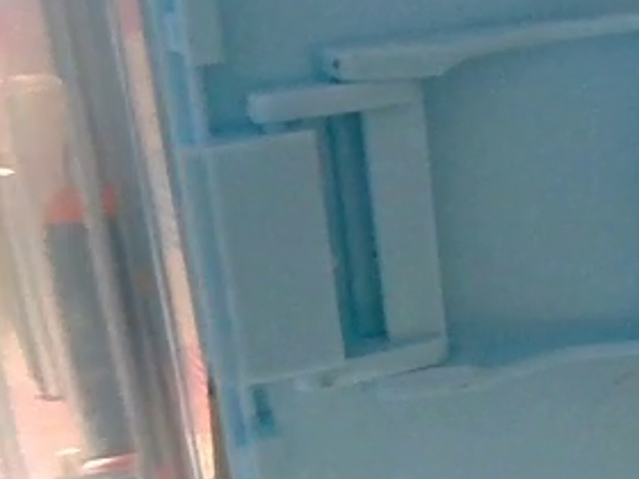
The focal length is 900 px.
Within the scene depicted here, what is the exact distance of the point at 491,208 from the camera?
113 millimetres

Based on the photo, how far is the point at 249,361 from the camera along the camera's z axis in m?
0.106

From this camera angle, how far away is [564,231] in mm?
116

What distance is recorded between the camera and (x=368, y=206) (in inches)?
4.25

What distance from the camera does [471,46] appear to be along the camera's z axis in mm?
103

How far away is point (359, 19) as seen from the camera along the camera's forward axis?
102mm

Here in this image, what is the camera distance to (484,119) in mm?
110

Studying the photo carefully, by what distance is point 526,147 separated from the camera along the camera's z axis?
0.366 ft
